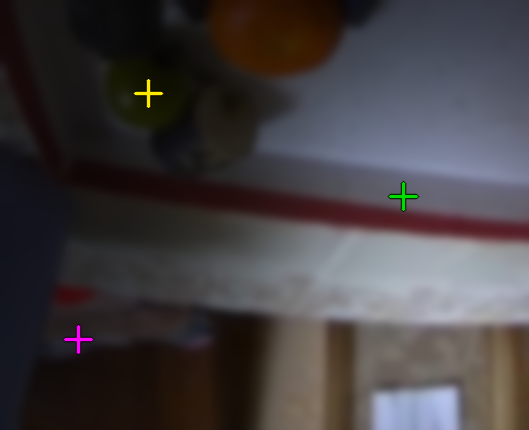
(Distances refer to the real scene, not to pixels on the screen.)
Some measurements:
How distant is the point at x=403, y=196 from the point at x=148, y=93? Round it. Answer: 0.14 m.
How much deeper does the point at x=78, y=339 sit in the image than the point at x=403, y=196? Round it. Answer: 1.07 m.
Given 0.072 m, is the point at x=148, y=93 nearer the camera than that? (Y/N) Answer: N.
